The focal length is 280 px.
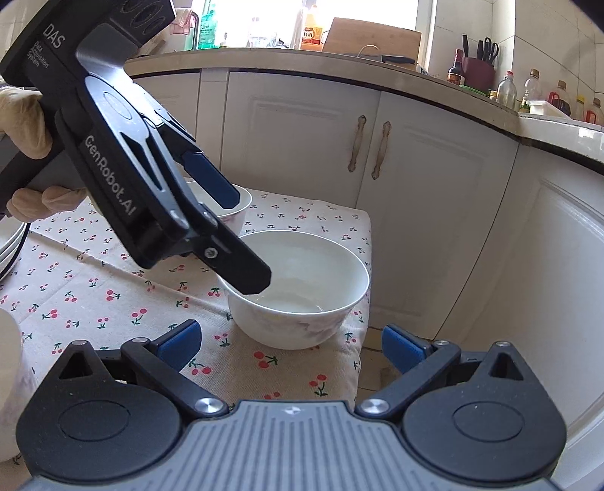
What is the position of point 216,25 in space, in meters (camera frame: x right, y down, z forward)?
(-0.352, -1.089, 0.937)

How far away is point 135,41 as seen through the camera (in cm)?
10.2

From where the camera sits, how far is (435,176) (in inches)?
23.44

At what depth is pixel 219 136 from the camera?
0.68m

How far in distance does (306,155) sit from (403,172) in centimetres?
24.0

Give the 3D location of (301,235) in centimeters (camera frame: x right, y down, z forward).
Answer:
(0.8, -2.0, 24.0)

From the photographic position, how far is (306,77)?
22.02 inches

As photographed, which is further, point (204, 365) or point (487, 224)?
point (487, 224)

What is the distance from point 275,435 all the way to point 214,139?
766 mm

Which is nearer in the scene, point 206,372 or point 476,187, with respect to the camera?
point 206,372

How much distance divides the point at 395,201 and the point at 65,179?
0.67m

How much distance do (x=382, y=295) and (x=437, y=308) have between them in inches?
7.24

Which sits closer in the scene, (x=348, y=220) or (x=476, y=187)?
(x=348, y=220)

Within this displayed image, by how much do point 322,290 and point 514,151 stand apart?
65.1cm

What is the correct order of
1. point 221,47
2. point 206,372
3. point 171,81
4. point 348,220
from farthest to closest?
point 221,47 > point 171,81 > point 348,220 > point 206,372

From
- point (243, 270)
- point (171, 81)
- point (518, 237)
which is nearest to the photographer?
point (243, 270)

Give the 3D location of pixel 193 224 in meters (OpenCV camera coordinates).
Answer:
(-0.034, -0.012, 0.093)

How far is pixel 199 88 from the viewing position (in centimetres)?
62.6

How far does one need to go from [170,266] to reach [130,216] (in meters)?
0.21

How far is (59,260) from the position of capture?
0.24 m

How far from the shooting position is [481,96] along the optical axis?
1.411 feet

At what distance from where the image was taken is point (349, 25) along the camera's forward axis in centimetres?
78.4

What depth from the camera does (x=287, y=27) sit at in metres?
0.84
